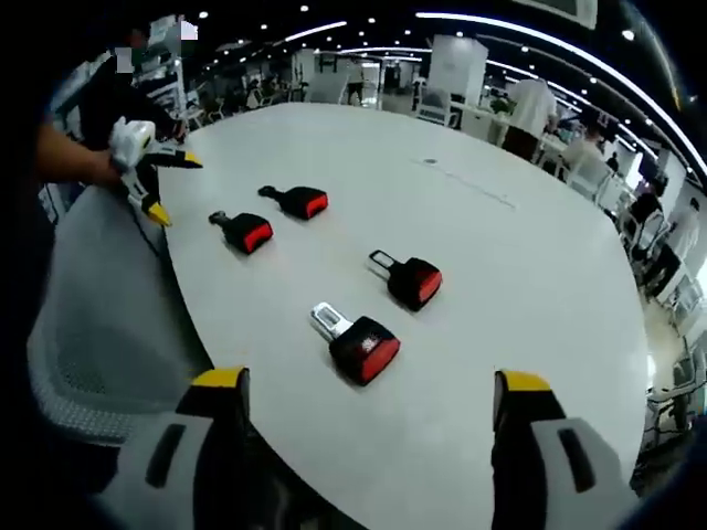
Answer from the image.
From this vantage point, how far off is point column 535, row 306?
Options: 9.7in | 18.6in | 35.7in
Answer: 9.7in
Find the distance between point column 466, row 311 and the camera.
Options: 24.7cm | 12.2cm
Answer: 24.7cm
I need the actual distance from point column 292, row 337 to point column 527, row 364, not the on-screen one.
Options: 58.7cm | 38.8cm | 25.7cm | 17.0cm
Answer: 25.7cm
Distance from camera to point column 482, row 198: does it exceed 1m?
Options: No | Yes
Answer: No
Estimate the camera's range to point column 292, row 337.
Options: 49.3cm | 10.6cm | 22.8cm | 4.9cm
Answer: 22.8cm
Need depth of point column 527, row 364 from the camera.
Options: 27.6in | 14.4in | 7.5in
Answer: 7.5in
